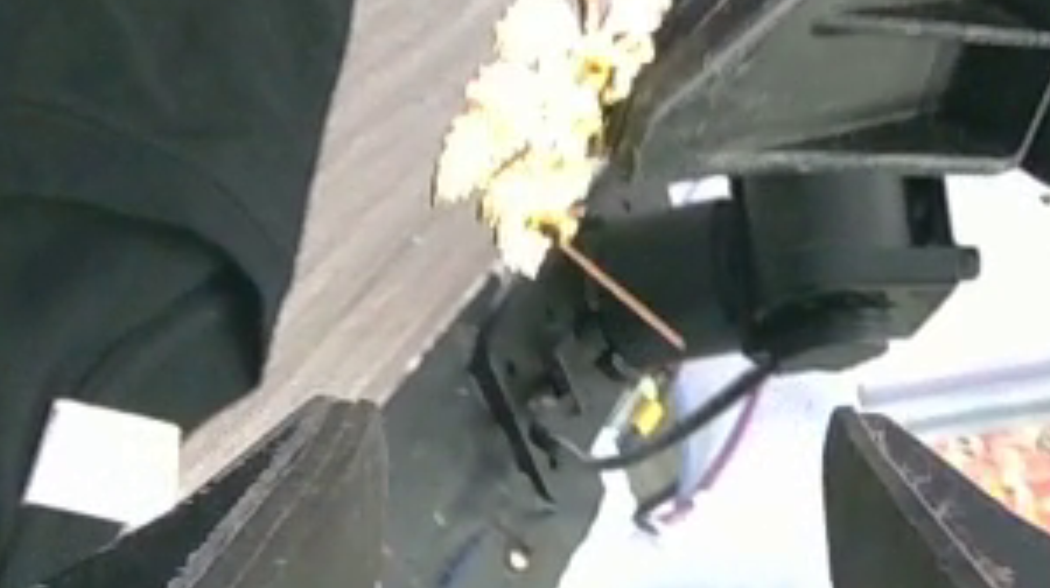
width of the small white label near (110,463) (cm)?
That'd be about 3.3 centimetres.
